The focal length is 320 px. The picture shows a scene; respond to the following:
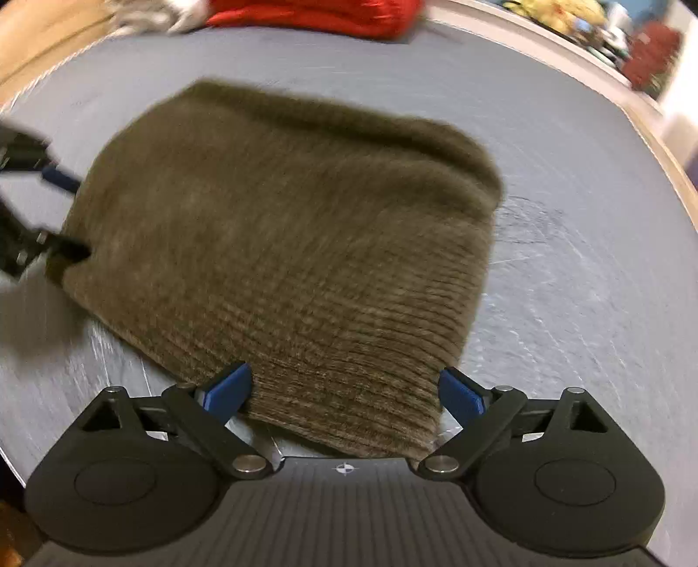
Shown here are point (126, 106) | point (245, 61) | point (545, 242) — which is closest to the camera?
point (545, 242)

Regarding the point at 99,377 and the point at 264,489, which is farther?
the point at 99,377

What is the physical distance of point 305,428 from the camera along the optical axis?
14.1cm

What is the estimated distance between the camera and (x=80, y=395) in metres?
0.18

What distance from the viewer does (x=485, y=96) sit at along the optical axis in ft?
1.65

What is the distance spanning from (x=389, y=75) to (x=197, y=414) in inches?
23.86

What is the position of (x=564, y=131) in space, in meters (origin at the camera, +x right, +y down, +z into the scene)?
(0.434, -0.327, 0.490)

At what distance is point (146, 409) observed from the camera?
77 millimetres

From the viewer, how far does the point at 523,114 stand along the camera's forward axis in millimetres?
491

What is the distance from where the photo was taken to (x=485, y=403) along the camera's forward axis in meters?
0.09

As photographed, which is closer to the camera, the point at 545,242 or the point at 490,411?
the point at 490,411

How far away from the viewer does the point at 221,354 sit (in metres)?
0.17

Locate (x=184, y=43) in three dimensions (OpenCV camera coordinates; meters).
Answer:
(-0.436, -0.670, 0.598)

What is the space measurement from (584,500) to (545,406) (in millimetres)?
45

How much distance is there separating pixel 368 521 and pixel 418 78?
644mm

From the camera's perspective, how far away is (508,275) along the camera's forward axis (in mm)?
277

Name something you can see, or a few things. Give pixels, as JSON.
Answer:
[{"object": "pants", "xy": [284, 244]}]

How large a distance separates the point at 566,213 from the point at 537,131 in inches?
8.87
